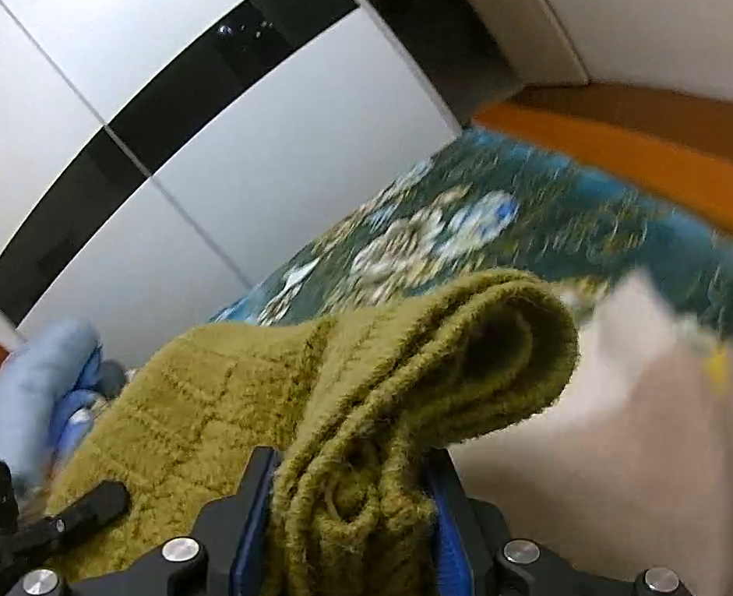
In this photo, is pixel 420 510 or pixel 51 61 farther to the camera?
pixel 51 61

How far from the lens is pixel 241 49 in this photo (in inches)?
62.02

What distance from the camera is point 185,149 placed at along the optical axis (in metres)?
1.694

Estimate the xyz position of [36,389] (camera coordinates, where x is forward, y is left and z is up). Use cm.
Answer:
(116.3, 98.2, -25.7)

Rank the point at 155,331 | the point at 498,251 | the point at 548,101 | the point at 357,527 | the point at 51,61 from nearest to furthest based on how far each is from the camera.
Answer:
the point at 357,527 → the point at 498,251 → the point at 51,61 → the point at 155,331 → the point at 548,101

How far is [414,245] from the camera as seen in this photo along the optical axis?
3.534ft

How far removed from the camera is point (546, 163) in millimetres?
965

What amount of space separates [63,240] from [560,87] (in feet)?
9.856

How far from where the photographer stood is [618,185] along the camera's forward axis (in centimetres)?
74.0

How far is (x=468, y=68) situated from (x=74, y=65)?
266.4 cm

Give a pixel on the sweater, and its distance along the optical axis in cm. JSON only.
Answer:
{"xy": [414, 361], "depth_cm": 9.8}

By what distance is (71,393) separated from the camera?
133.7 cm

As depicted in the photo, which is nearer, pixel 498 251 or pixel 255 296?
pixel 498 251

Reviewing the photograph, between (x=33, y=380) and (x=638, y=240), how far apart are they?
1.541 meters

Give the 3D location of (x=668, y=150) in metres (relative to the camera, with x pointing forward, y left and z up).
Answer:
(0.705, -0.540, 0.271)

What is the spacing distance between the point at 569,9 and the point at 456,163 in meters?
1.725

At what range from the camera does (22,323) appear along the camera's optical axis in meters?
1.857

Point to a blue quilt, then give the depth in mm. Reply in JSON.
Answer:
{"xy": [40, 393], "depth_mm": 1168}

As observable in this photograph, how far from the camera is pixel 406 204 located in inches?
51.19
